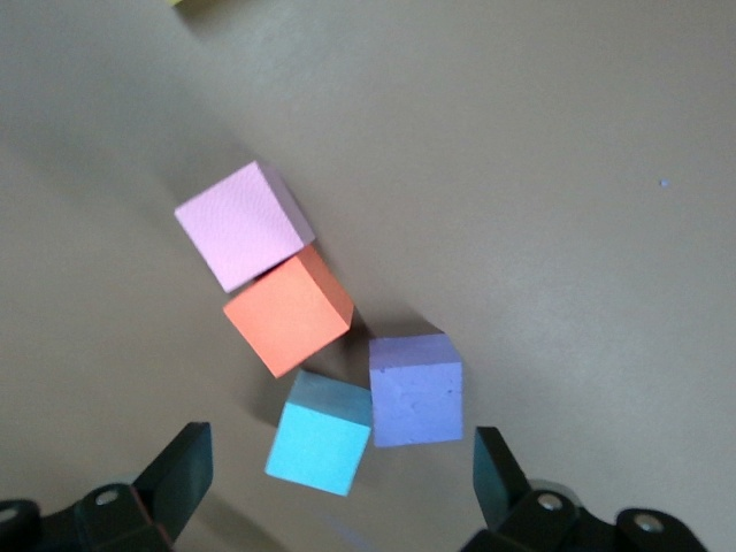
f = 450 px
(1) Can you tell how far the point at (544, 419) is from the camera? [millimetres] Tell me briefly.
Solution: The point at (544, 419) has a depth from the camera of 369 mm.
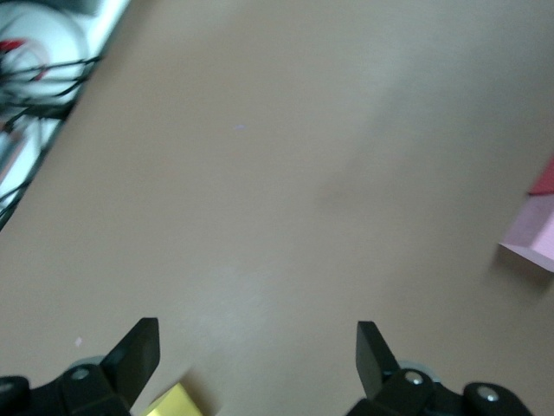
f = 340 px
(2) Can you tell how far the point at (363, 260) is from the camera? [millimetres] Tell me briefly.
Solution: The point at (363, 260) has a depth from the camera of 390 mm.
